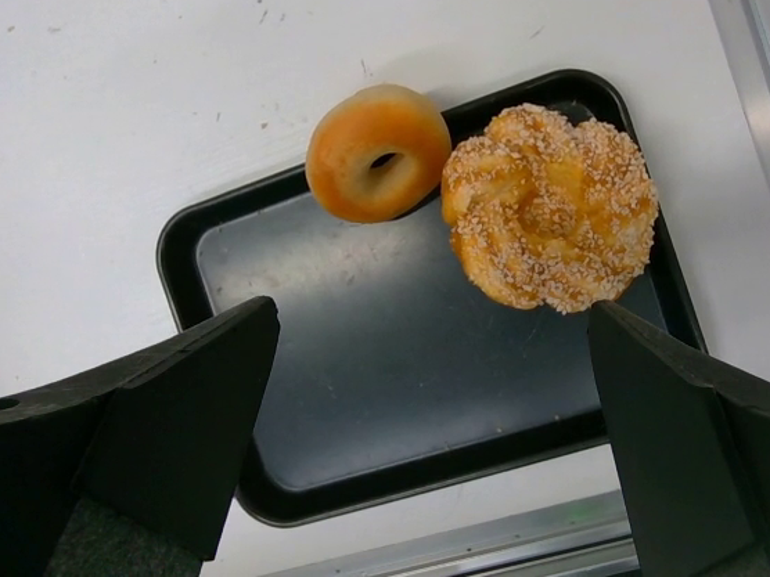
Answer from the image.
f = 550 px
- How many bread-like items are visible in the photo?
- Two.
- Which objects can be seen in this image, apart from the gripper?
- A smooth bagel-like ring, a bread-like item with pale granules, a black tray and a white surface.
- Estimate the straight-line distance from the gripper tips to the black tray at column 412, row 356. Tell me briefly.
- Looks like 24.6 cm.
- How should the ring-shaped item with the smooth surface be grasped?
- It should be gripped gently on opposite sides, so that it is not crushed.
